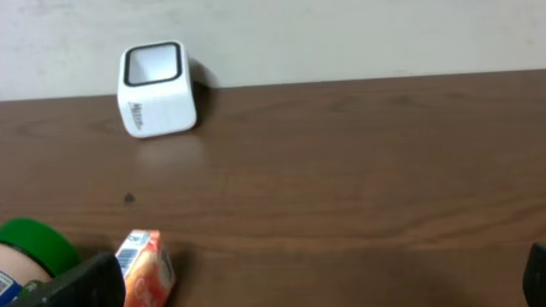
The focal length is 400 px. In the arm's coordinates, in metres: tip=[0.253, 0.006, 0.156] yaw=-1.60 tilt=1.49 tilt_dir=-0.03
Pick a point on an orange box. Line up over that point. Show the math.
Orange box: pixel (142, 256)
Going straight down, the gripper lands: below the image
Gap right in the image ≈ -0.124 m
Gap up in the image ≈ 0.120 m
Image right, in the arm's axes = (cos(yaw), sin(yaw)) = (cos(-1.60), sin(-1.60)) = (-0.029, -1.000)
Image up, in the arm's axes = (-sin(yaw), cos(yaw)) = (1.000, -0.029)
Move = gap right × image right + gap up × image up = -0.124 × (-0.029, -1.000) + 0.120 × (1.000, -0.029) = (0.124, 0.121) m
Target = tip + move = (0.253, 0.006) + (0.124, 0.121) = (0.377, 0.127) m
Length of the move = √(0.124² + 0.121²) = 0.173 m
Lined up to begin with (within 0.02 m)? 0.173 ≥ 0.02, so no
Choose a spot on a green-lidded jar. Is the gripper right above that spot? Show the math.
Green-lidded jar: pixel (25, 255)
Going straight down, the gripper lands: below the image
Gap right in the image ≈ -0.201 m
Gap up in the image ≈ 0.120 m
Image right, in the arm's axes = (cos(yaw), sin(yaw)) = (cos(-1.60), sin(-1.60)) = (-0.029, -1.000)
Image up, in the arm's axes = (-sin(yaw), cos(yaw)) = (1.000, -0.029)
Move = gap right × image right + gap up × image up = -0.201 × (-0.029, -1.000) + 0.120 × (1.000, -0.029) = (0.126, 0.198) m
Target = tip + move = (0.253, 0.006) + (0.126, 0.198) = (0.379, 0.204) m
Length of the move = √(0.126² + 0.198²) = 0.235 m
Lined up (within 0.02 m)? 0.235 ≥ 0.02, so no
